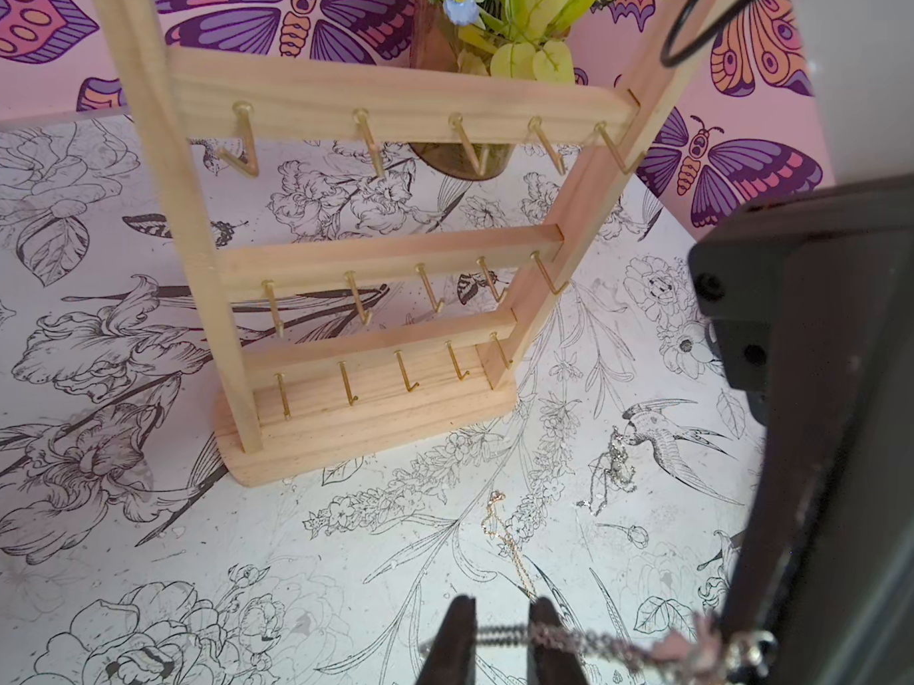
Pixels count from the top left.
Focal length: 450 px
Is it a move to the right to line the TCP up with the jewelry display stand located at (372, 257)?
No

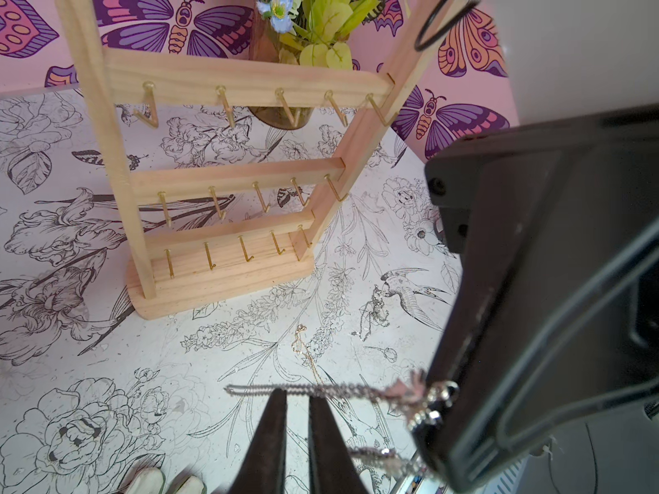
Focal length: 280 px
Is it a move to the right to line the TCP up with the gold hooks located at (222, 94)?
No

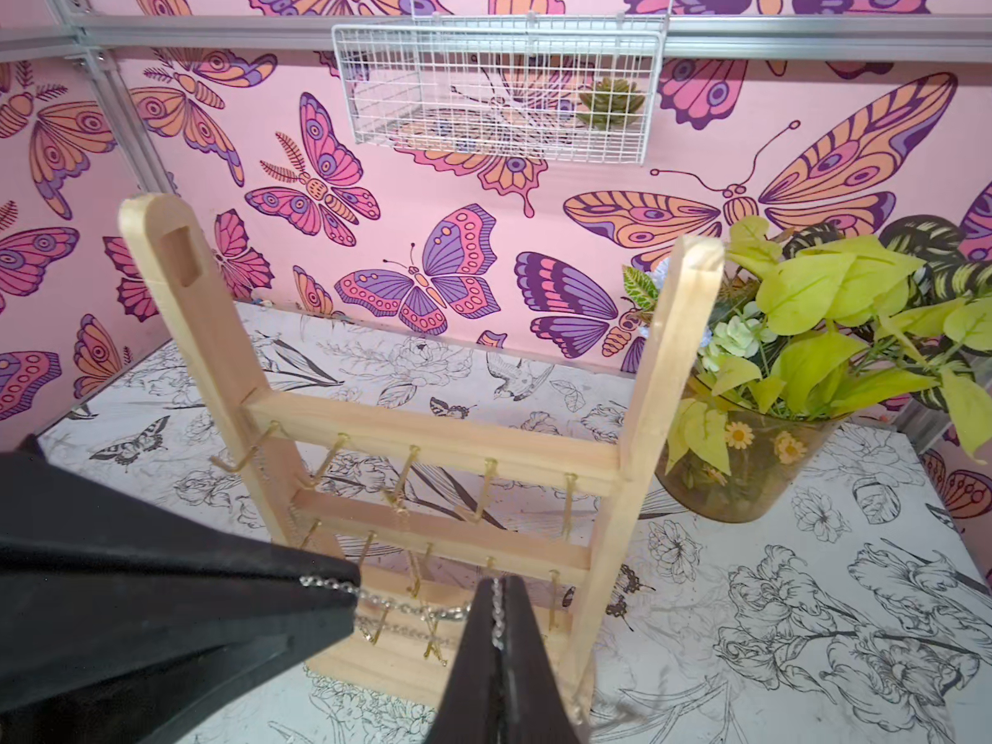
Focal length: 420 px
Is it a move to the right to line the TCP up with the jewelry display stand located at (442, 444)?
No

